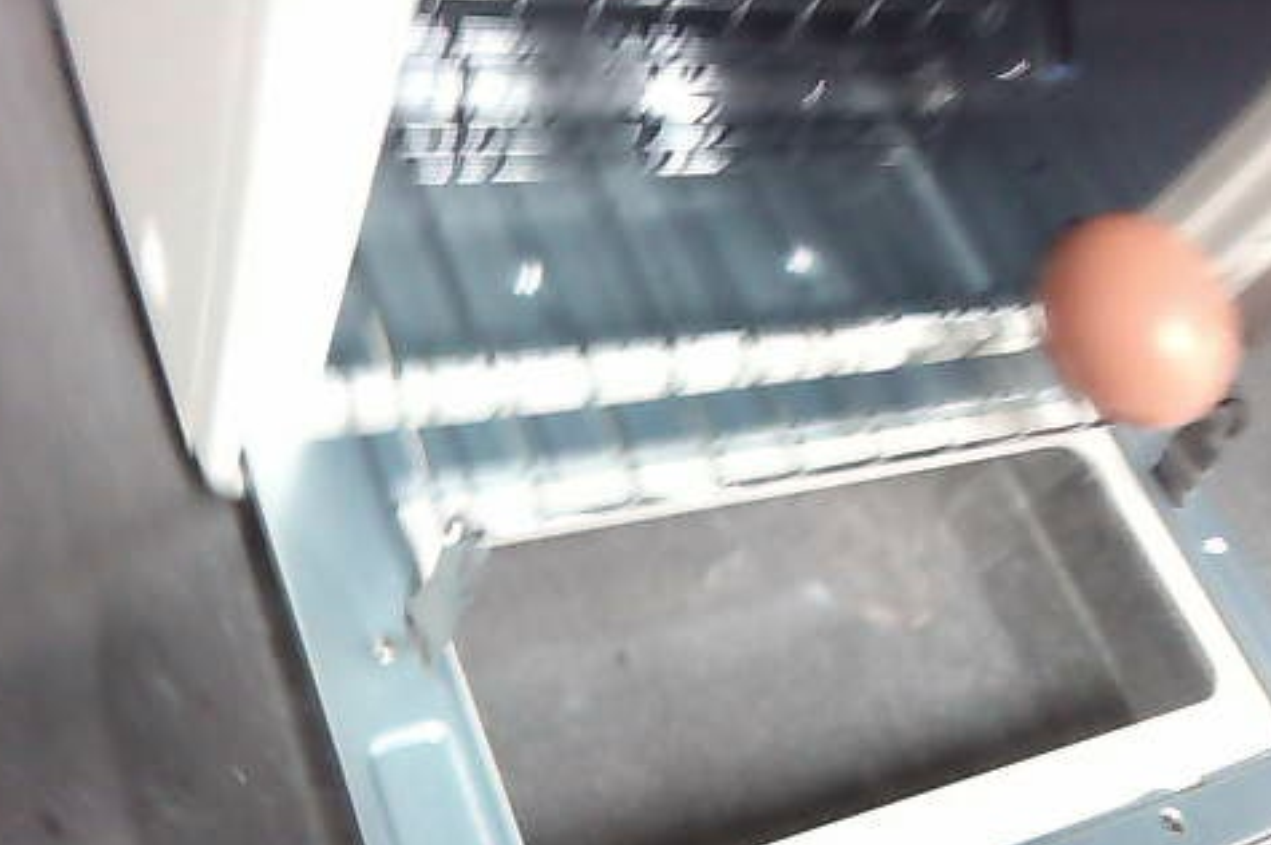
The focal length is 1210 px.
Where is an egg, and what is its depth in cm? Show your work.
Position in the image: (1143, 327)
Opposite edges: (1082, 222), (1192, 418)
Size in pixels = √((1192 − 1082)² + (418 − 222)²) = 225 px
True size ≈ 6.2 cm
Depth = focal length × true size / size in pixels = 1210 × 6.2 / 225 = 33.3 cm
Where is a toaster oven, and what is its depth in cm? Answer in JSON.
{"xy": [587, 287], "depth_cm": 39.0}
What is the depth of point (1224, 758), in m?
0.344
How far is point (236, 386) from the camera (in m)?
0.259
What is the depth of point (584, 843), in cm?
31.0
